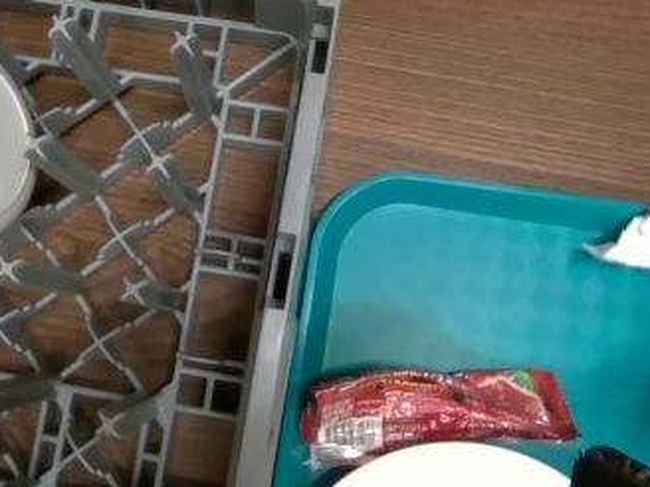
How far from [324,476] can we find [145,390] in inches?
3.96

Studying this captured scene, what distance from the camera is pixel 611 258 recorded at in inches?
13.86

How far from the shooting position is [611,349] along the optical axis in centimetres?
35.3

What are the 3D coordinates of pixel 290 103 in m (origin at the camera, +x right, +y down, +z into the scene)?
(-0.019, -0.075, 0.344)

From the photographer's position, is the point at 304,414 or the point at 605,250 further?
the point at 605,250

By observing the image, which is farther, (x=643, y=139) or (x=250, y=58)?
(x=643, y=139)

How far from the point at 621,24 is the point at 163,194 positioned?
0.28 m

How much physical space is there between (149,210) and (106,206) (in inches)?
0.91

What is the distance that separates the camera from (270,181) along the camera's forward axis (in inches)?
13.48

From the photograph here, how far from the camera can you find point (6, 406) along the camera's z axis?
0.995 feet

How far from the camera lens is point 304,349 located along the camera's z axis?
0.33 metres

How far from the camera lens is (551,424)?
0.33 m

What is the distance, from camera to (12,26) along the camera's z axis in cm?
35.0

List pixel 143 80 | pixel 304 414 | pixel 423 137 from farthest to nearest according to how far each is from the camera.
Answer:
pixel 423 137
pixel 143 80
pixel 304 414

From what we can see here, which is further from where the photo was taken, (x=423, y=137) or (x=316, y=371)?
(x=423, y=137)

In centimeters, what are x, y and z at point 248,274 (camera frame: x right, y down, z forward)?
(-4.0, 1.6, 33.1)

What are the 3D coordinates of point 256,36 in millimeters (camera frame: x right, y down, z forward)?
(-38, -112, 345)

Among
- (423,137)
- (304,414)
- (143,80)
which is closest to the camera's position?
(304,414)

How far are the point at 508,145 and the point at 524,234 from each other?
51 millimetres

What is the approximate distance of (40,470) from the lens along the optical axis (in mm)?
310

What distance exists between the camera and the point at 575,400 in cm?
34.8

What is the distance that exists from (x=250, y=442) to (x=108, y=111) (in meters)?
0.20

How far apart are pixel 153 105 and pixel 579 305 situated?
0.25 meters
